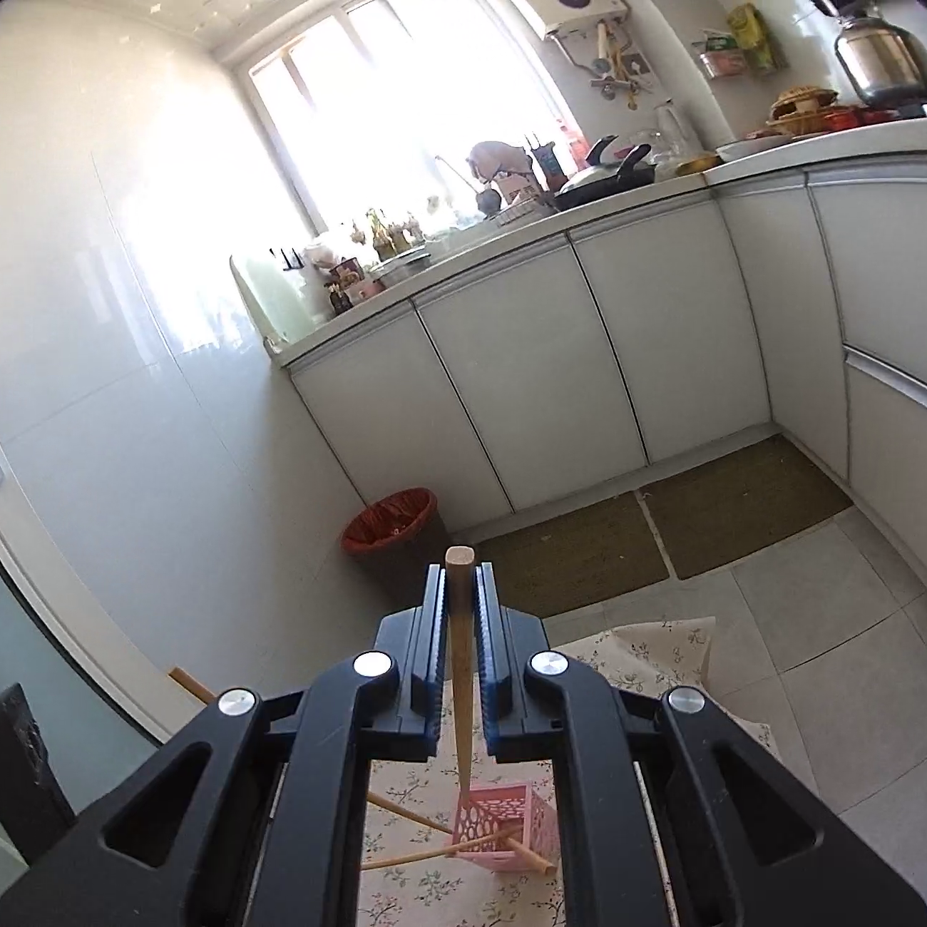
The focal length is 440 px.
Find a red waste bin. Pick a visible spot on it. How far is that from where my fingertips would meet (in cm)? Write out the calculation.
Where the fingertips would meet: at (465, 593), depth ~ 12.9 cm
Red waste bin: at (391, 561), depth ~ 99.8 cm
Ahead = object depth - fingertip depth = 99.8 - 12.9 = 86.9 cm
Right of the fingertips ~ -16.2 cm
Down from the fingertips ~ 17.1 cm
Straight-line distance = sqrt(ahead**2 + right**2 + down**2) = sqrt(86.9**2 + (-16.2)**2 + 17.1**2) = 90.0 cm
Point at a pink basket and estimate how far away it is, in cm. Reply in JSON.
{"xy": [490, 809], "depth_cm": 34.4}
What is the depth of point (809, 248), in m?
0.53
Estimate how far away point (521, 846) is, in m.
0.26
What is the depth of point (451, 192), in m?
1.39
